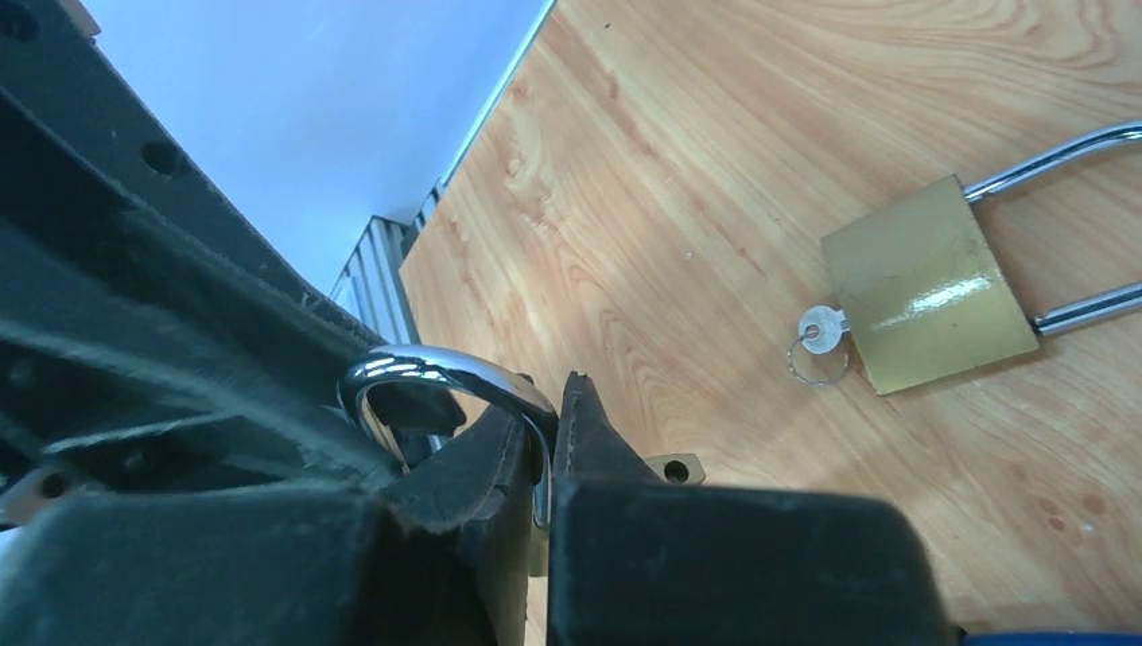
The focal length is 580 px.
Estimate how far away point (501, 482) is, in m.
0.081
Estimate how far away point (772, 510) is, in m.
0.034
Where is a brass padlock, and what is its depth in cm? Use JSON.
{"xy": [929, 312], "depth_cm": 19.7}
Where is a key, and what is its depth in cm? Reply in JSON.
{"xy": [822, 326], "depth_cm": 23.0}
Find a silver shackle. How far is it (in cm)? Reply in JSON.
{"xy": [393, 364], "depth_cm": 10.4}
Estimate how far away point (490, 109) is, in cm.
51.1
